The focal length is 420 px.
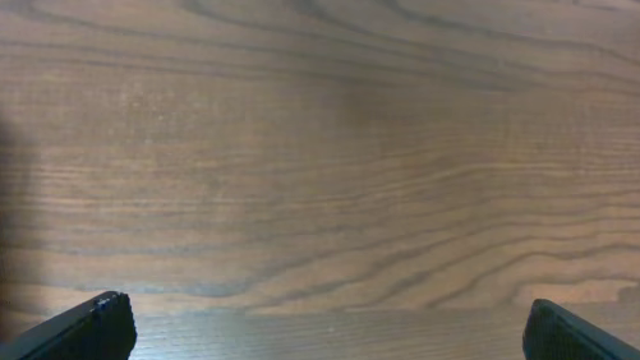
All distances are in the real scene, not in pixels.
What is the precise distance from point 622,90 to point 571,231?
6.16 inches

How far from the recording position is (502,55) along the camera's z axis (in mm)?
388

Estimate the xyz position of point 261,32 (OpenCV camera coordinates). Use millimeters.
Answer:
(-51, -128, 357)

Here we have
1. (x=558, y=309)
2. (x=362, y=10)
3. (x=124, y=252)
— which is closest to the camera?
(x=558, y=309)

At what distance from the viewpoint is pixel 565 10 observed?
40.6 centimetres

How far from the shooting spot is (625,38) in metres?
0.411

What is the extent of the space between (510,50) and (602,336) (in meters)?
0.374

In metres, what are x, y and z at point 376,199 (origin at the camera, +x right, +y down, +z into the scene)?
(0.047, 0.016, 0.348)

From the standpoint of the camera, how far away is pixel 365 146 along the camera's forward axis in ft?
1.162

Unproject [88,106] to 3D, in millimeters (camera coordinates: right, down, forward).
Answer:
(-183, -58, 327)

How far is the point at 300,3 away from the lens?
14.44 inches

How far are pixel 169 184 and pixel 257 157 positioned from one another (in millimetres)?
72

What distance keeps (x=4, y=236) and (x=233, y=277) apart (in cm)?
17.0

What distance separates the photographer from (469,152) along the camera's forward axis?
1.203 ft

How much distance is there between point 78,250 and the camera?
31.0 centimetres

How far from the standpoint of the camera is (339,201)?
0.343 m

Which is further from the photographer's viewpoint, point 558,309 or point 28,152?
point 28,152

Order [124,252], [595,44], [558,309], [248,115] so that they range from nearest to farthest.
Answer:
[558,309] < [124,252] < [248,115] < [595,44]

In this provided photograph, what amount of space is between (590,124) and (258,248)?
0.330 metres

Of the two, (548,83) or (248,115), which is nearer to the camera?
(248,115)

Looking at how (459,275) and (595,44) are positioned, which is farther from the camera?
(595,44)

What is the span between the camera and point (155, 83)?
0.338 meters

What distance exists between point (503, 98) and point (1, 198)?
42.3 cm
